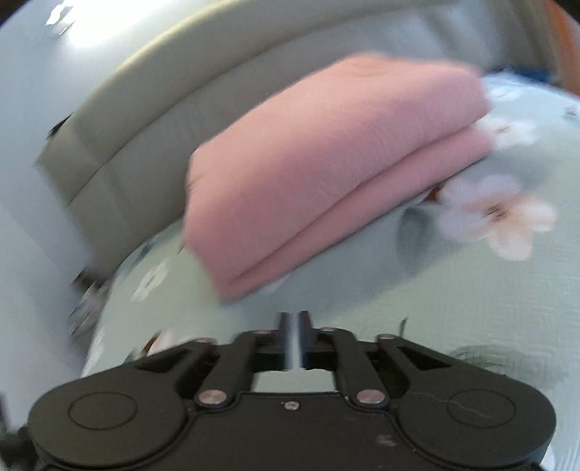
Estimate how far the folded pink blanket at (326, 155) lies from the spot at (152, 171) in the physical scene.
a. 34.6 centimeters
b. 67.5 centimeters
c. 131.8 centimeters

b. 67.5 centimeters

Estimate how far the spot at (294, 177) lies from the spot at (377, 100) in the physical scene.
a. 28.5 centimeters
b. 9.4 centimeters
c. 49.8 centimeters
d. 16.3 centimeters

d. 16.3 centimeters

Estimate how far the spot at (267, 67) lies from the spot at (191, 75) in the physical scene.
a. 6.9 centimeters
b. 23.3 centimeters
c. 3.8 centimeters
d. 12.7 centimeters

b. 23.3 centimeters

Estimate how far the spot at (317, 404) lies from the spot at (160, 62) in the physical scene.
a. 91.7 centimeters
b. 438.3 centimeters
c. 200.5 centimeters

a. 91.7 centimeters

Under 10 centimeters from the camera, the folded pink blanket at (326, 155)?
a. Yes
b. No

b. No

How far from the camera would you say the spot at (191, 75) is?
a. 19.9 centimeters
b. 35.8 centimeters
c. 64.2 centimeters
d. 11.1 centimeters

c. 64.2 centimeters

